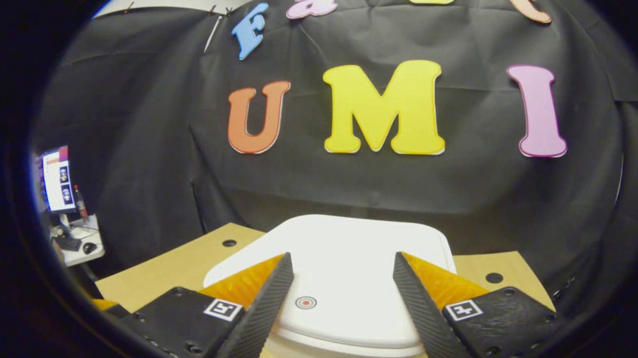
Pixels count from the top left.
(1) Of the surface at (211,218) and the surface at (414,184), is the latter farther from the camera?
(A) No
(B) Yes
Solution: A
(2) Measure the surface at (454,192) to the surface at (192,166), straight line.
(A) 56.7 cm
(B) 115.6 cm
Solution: B
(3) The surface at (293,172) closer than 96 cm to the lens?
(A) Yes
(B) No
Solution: A
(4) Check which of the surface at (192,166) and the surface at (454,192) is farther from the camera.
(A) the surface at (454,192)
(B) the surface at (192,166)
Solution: B
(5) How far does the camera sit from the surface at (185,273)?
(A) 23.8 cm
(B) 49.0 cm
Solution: B
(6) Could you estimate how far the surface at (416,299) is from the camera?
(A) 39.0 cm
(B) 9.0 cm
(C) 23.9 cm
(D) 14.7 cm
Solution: B
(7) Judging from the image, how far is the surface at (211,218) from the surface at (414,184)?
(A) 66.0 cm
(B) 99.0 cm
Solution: B
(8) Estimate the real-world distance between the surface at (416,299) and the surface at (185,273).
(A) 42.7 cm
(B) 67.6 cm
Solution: B
